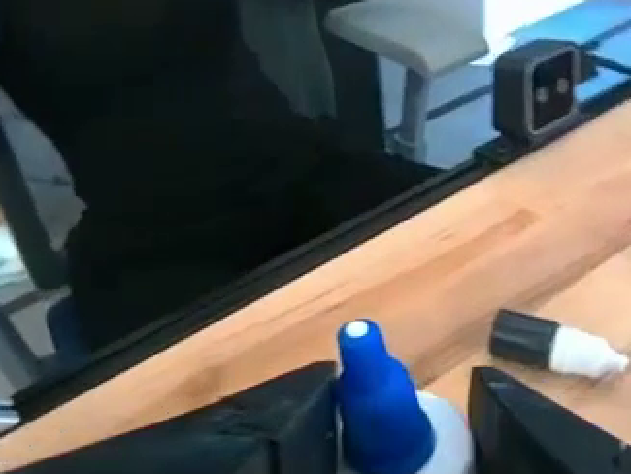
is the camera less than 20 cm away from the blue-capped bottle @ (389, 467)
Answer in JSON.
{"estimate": true}

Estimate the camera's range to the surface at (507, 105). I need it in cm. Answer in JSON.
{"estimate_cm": 36}

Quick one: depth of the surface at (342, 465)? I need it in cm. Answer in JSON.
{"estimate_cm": 9}

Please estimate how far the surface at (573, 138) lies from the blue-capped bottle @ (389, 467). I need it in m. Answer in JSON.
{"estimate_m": 0.30}

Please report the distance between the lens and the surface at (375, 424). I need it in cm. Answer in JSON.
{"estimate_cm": 8}

